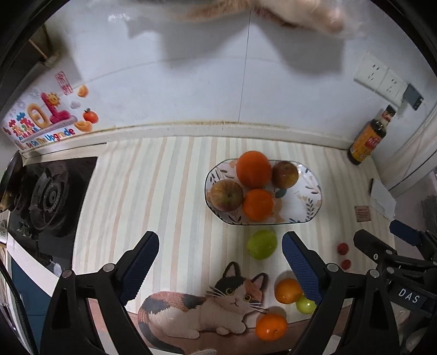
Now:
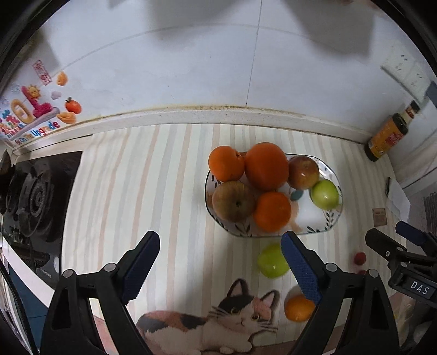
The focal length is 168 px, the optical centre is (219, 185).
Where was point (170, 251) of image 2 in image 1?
[175, 237]
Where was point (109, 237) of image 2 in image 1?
[122, 229]
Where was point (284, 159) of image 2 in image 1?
[268, 163]
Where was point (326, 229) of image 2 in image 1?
[307, 221]
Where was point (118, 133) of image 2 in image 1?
[130, 142]
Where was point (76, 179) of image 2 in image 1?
[92, 180]
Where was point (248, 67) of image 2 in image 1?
[239, 90]
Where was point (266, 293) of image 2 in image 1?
[256, 275]
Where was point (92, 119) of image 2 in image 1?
[107, 129]
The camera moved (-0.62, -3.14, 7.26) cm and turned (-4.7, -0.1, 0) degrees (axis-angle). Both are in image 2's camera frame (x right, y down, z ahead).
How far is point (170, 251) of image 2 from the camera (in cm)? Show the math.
Match in image 1: (175, 237)
Lens distortion: too large to triangulate
Depth: about 26.9 cm
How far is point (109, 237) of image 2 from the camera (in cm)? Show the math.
Match in image 1: (122, 229)
Lens distortion: too large to triangulate
Depth: about 27.2 cm
